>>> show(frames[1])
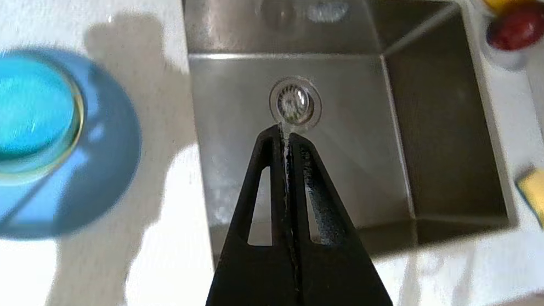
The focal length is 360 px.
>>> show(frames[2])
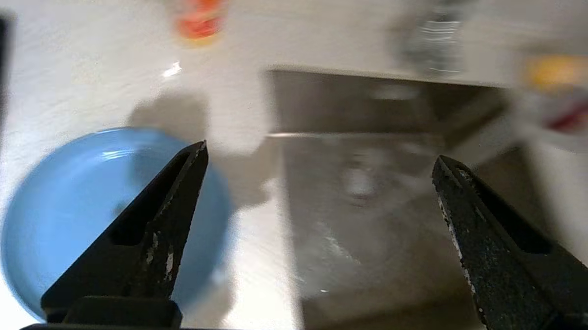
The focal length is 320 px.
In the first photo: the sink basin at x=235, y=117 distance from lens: 71 cm.
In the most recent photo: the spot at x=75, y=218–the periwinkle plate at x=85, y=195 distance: 2 cm.
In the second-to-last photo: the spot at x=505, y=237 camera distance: 60 cm.
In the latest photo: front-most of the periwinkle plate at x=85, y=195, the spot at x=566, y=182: The periwinkle plate at x=85, y=195.
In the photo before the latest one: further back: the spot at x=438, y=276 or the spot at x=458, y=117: The spot at x=458, y=117.
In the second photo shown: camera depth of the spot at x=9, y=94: 32 cm.
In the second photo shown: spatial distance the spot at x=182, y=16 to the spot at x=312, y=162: 24 cm.
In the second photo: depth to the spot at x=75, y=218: 31 cm.
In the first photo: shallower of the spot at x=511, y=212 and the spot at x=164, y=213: The spot at x=164, y=213.
